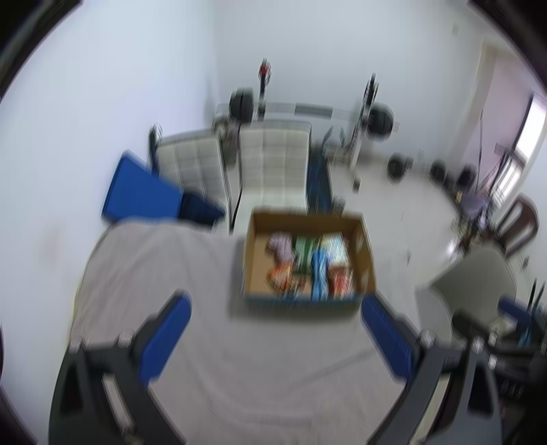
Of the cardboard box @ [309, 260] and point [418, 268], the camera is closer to the cardboard box @ [309, 260].
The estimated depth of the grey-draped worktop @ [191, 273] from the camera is 0.57m.
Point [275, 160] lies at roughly 1.11m from the camera.
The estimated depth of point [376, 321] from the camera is 0.09m.
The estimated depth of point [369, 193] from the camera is 1.89m.
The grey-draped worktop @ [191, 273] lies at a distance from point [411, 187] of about 2.42m.
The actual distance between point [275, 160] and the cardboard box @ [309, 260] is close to 0.72m.
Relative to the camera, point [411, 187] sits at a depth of 2.03m.
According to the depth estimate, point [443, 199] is 1.97m from the camera.
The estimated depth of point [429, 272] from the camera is 1.36m.
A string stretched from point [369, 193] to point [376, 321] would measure 2.04m.
